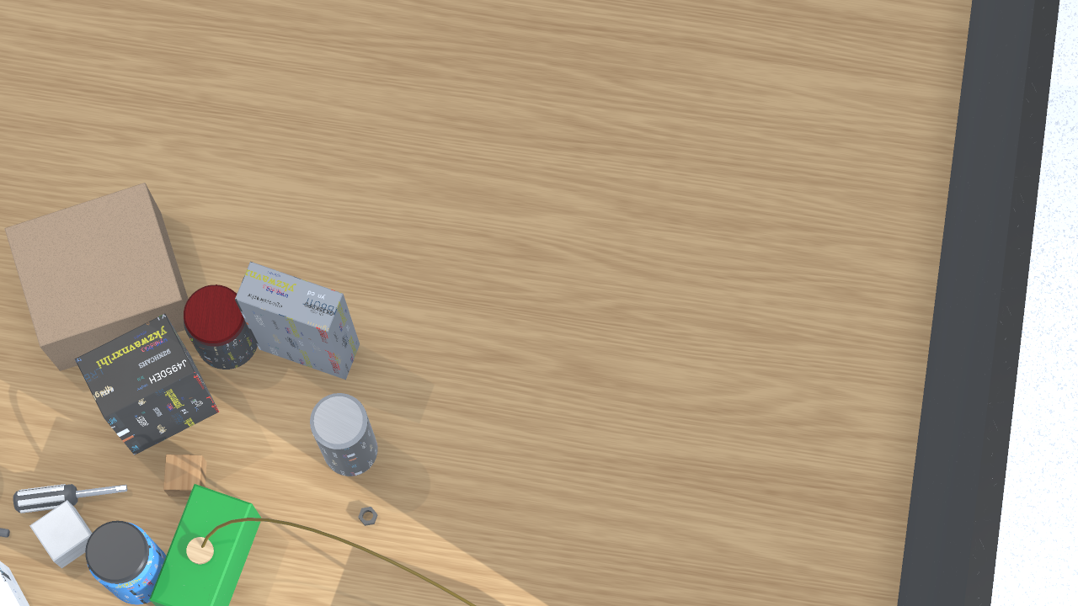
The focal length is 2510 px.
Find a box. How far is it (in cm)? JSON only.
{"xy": [146, 385], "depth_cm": 228.2}
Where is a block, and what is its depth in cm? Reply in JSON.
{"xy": [62, 534], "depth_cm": 237.2}
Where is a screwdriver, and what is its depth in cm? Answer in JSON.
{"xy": [56, 497], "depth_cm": 240.2}
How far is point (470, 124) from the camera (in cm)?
251.9
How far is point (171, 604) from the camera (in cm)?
231.3
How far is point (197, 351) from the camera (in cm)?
242.7
